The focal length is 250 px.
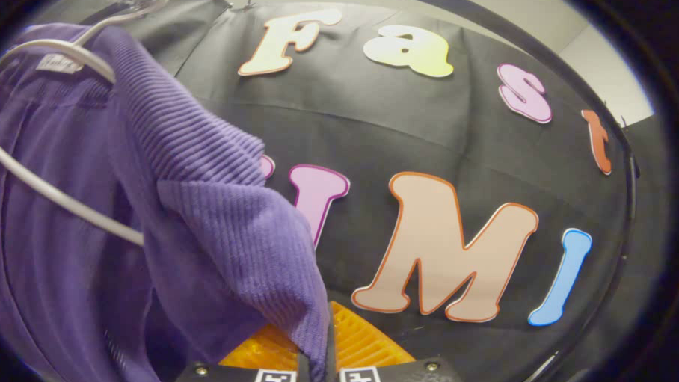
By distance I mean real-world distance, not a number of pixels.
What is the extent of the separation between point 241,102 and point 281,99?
4.49 inches

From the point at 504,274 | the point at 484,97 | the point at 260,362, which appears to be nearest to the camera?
the point at 260,362

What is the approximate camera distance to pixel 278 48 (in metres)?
0.598

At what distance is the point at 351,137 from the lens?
1.553 feet

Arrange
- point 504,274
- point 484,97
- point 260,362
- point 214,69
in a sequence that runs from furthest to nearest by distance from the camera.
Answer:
1. point 214,69
2. point 484,97
3. point 504,274
4. point 260,362

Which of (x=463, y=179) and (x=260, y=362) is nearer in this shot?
(x=260, y=362)

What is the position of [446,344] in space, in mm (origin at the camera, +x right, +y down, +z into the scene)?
(246, 365, 377)

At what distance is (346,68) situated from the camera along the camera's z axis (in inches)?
21.33

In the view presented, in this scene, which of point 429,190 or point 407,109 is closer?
point 429,190

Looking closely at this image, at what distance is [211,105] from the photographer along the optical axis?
1.843 ft

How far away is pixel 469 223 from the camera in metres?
0.403

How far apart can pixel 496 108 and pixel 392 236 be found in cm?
45.7

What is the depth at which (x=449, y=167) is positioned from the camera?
43.6 centimetres

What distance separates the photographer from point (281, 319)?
9.4 centimetres

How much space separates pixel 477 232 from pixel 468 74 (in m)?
0.472

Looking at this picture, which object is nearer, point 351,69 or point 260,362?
point 260,362

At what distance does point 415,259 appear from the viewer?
393mm

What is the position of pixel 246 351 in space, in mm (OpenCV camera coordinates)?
(-38, 79, 75)

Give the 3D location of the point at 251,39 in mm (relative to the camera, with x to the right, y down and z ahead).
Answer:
(-284, -611, 638)

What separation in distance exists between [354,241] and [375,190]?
0.113 metres

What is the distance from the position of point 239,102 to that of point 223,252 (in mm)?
582

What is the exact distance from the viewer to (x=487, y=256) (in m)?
0.386

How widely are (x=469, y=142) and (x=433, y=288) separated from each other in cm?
34.3
